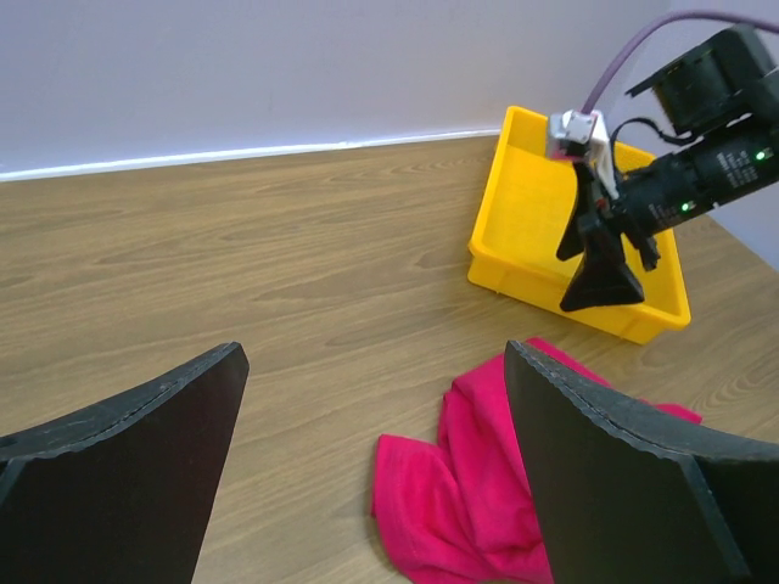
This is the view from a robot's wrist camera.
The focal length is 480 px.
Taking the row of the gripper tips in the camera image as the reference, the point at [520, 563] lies below it.
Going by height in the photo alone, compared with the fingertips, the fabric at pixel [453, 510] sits lower.
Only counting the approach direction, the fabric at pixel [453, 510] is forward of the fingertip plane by 1.6 centimetres.
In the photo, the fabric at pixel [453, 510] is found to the right of the gripper.
